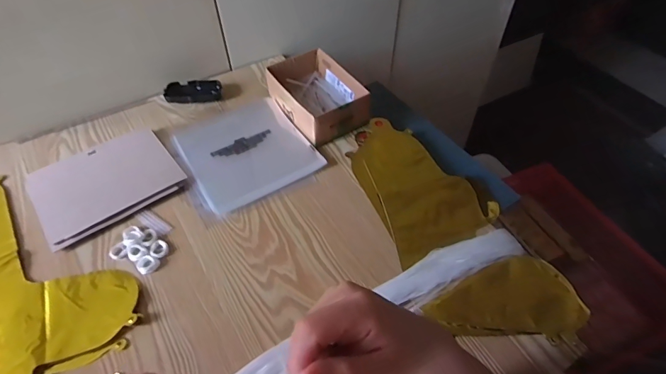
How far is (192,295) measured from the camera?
54.6cm

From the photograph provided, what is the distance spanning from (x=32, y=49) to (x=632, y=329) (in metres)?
1.419

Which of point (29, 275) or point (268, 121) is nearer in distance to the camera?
point (29, 275)

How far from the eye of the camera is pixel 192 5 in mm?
776

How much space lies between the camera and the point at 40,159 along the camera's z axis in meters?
0.709

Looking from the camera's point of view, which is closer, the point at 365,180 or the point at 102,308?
the point at 102,308

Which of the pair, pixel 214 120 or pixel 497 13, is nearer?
pixel 214 120

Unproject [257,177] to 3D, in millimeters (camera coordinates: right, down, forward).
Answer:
(-130, -17, 685)

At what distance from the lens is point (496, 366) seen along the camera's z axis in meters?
0.492

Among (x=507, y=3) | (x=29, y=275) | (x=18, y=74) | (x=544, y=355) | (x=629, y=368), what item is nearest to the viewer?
(x=544, y=355)

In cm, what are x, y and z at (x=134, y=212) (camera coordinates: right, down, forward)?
(-31.8, 4.1, 63.5)

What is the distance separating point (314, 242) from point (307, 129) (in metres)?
0.215

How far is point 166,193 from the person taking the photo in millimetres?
660

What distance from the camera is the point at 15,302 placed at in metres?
0.536

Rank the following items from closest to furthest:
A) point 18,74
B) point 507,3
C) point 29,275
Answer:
point 29,275 < point 18,74 < point 507,3

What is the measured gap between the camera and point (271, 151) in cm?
72.1

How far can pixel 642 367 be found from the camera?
0.805m

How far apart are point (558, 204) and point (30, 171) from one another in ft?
4.033

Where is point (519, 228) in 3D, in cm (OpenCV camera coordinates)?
(52.3, 11.6, 110.9)

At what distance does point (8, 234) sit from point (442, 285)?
64.7cm

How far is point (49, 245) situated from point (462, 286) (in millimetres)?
603

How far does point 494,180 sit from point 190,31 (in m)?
0.664

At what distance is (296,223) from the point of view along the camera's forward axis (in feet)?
2.053
